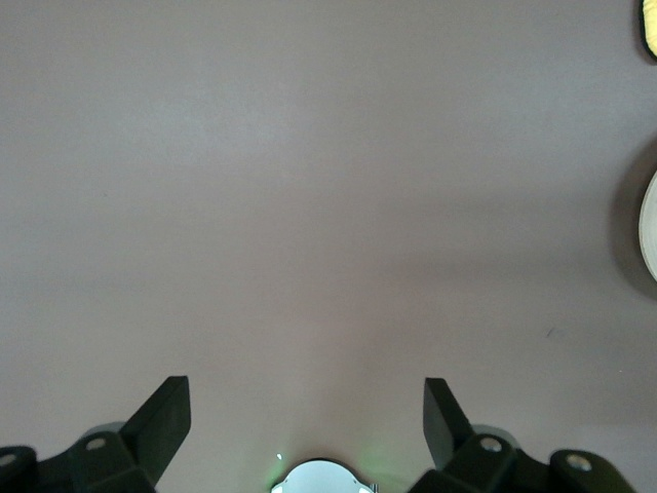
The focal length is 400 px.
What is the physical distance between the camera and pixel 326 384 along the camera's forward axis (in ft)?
2.251

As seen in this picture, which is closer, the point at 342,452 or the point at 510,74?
the point at 510,74

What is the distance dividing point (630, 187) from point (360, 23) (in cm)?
46.3

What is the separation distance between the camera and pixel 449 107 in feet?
1.874

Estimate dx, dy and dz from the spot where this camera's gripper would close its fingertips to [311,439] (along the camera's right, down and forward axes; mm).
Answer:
(-26, 276, 549)

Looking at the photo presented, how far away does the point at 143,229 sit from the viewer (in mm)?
638

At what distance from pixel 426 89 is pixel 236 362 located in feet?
1.740

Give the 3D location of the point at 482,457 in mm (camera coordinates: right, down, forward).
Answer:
(38, 52, 100)

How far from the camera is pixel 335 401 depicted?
693mm

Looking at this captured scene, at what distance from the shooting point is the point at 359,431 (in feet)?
2.312

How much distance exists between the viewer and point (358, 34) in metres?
0.555

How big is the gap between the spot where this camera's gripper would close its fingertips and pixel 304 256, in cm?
47.4

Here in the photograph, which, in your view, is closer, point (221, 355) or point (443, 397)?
point (443, 397)

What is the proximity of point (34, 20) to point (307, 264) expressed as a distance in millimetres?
533

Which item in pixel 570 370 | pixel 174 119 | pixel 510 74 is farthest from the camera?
pixel 570 370

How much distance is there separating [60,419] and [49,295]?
245 millimetres

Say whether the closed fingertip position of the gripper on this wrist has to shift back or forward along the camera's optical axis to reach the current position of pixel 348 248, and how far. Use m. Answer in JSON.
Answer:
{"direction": "forward", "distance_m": 0.462}

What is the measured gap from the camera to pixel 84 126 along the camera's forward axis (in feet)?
1.984

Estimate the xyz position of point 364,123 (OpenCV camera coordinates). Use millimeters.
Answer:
(48, -186, 581)

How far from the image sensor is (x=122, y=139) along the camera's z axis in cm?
60.6

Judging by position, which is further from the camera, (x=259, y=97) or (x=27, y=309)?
(x=27, y=309)

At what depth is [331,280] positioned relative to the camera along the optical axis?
641 mm

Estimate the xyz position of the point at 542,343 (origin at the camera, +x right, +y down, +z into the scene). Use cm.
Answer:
(34.6, 15.2, 65.0)

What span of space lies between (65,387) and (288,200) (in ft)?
1.765

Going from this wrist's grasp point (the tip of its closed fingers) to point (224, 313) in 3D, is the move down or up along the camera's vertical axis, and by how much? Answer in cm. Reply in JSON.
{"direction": "down", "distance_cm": 4.3}

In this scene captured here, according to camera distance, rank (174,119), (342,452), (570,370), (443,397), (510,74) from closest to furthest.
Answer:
(443,397), (510,74), (174,119), (570,370), (342,452)
